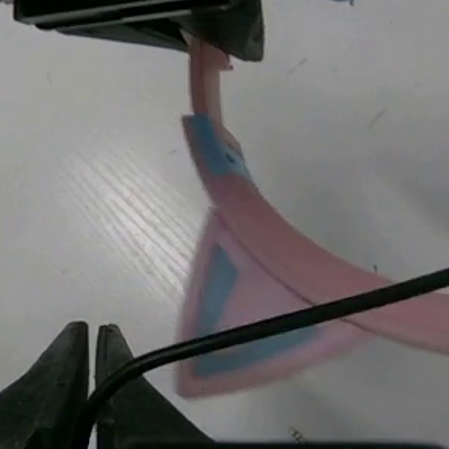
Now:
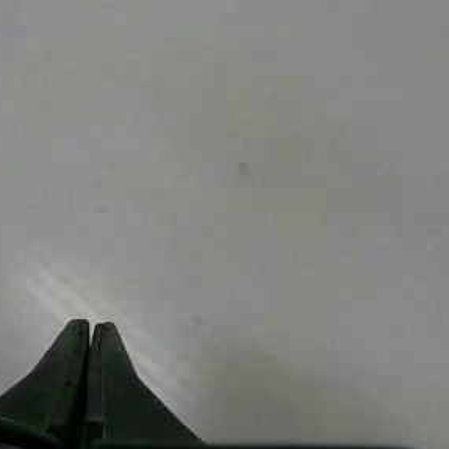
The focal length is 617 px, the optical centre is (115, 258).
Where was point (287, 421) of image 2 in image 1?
[381, 420]
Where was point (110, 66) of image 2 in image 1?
[286, 186]
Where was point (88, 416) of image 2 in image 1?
on the gripper
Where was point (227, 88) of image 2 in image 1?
[361, 213]
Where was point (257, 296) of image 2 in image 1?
[370, 350]
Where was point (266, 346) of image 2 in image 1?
[373, 379]
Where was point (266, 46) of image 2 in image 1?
[388, 185]
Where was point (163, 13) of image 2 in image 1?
[322, 149]
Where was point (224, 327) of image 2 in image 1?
[350, 366]
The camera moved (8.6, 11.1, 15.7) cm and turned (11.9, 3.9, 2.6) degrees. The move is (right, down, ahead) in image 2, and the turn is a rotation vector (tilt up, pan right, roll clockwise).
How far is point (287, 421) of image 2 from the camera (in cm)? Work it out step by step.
In image 1: (381, 420)
Lens distortion: small
Corrected for the turn = (381, 420) rotated by (-11.9, -3.9, -2.6) degrees = (361, 548)
Parallax in y = 548 - 421 = 127 px
Pixels from centre = 548 - 258 = 290 px
Depth = (focal length * move down - pixels from centre * move ahead) / parallax = (617 * 11.1 - 290 * 15.7) / 127 = (6848.7 - 4553) / 127 = 2295.7 / 127 = 18.1 cm
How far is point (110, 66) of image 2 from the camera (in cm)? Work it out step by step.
In image 1: (286, 186)
Lens distortion: small
Corrected for the turn = (286, 186) rotated by (-11.9, -3.9, -2.6) degrees = (240, 308)
Parallax in y = 308 - 66 = 242 px
Pixels from centre = 308 - 258 = 50 px
Depth = (focal length * move down - pixels from centre * move ahead) / parallax = (617 * 11.1 - 50 * 15.7) / 242 = (6848.7 - 785) / 242 = 6063.7 / 242 = 25.1 cm
